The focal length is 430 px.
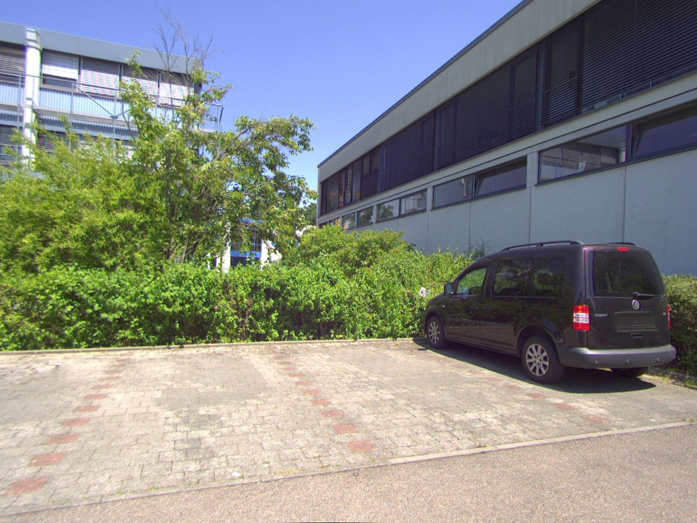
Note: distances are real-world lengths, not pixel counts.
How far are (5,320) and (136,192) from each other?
316cm

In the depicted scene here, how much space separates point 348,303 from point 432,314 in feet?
5.83

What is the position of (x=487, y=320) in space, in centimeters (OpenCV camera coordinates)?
(215, 88, 673)

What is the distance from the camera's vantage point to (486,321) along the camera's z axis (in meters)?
6.74

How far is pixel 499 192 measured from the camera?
547 inches

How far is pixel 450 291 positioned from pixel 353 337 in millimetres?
2133

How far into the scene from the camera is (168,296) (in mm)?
7520

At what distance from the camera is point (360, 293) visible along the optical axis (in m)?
9.43

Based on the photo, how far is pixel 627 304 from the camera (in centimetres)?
551

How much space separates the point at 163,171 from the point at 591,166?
32.7ft

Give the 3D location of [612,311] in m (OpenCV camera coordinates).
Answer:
(3.26, 0.60, 5.40)

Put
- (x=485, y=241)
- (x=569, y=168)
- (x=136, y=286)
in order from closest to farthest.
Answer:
(x=136, y=286)
(x=569, y=168)
(x=485, y=241)

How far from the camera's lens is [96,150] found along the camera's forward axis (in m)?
8.20

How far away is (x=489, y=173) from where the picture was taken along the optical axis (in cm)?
1513

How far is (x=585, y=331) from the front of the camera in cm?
541

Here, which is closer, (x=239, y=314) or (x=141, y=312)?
(x=141, y=312)

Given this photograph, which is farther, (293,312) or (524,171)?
(524,171)

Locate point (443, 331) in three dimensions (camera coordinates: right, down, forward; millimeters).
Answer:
(1783, 1271, 8148)

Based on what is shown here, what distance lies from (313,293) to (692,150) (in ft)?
26.0

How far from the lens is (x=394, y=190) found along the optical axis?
2088cm

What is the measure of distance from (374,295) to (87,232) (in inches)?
228

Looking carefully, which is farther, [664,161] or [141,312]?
[664,161]

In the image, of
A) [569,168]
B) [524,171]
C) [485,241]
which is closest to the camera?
[569,168]
